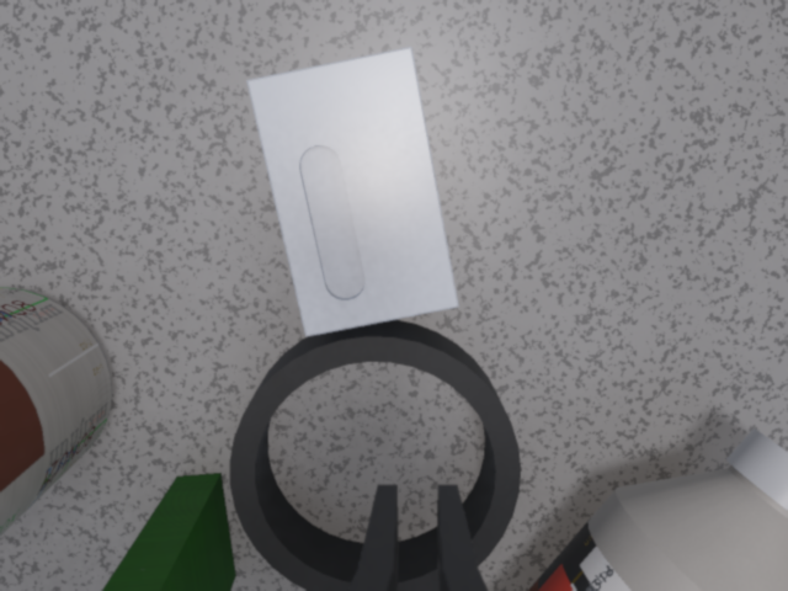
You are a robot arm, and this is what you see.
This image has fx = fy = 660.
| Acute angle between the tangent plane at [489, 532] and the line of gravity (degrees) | 90 |
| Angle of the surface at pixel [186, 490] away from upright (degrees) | 0 |
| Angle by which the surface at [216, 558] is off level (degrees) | 90 |
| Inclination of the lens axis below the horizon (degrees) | 78 |
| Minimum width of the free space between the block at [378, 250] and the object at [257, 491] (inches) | 0.2 |
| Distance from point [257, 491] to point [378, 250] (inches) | 3.5 |
